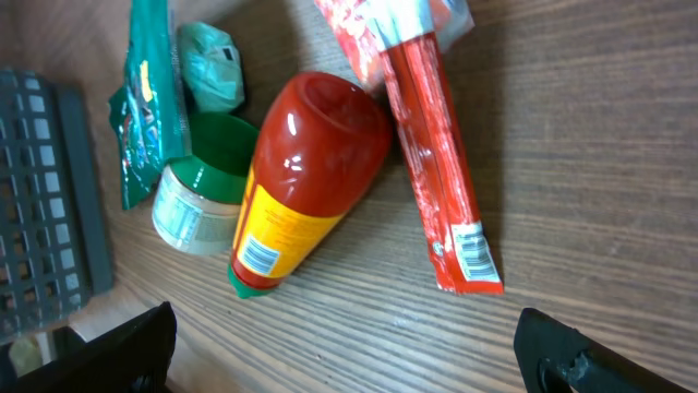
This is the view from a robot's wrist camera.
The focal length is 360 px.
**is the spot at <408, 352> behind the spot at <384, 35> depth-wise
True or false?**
True

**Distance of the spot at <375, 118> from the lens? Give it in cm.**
Around 16.4 centimeters

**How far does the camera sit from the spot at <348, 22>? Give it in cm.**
Around 16.7 centimeters

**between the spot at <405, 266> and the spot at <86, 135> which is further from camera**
The spot at <86, 135>

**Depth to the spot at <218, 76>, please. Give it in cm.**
Around 22.9 centimeters

